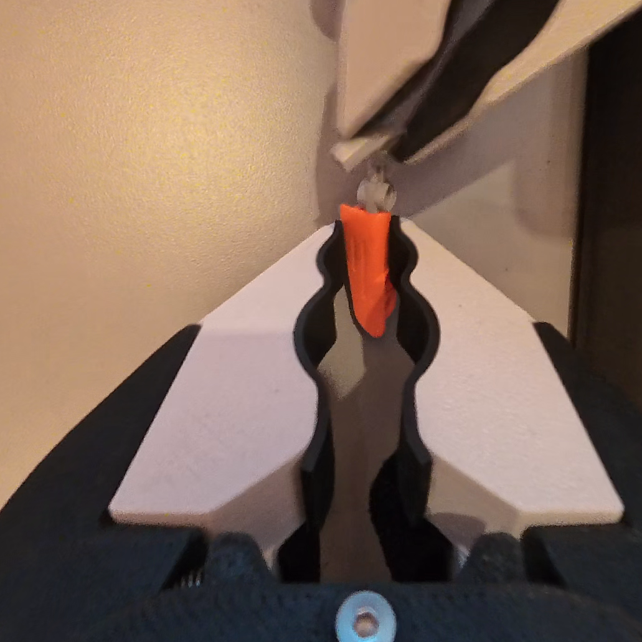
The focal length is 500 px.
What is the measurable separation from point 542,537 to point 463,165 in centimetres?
12.6

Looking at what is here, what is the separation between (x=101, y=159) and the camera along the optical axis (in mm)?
141

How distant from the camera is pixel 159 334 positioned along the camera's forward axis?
148 mm

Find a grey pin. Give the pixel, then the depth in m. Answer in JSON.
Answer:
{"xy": [375, 194], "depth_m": 0.123}

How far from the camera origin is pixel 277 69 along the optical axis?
14.6cm

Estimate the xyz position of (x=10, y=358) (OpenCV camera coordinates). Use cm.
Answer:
(-8.0, 0.9, 14.2)

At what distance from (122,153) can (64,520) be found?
0.345 feet

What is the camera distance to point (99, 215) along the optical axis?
0.467 ft

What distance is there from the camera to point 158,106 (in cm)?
14.2

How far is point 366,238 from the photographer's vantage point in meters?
0.132

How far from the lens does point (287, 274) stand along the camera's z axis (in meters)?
0.109

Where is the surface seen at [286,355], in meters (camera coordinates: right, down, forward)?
(-0.005, 0.005, 0.089)

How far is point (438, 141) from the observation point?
0.343 ft

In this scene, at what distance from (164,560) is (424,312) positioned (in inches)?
2.31
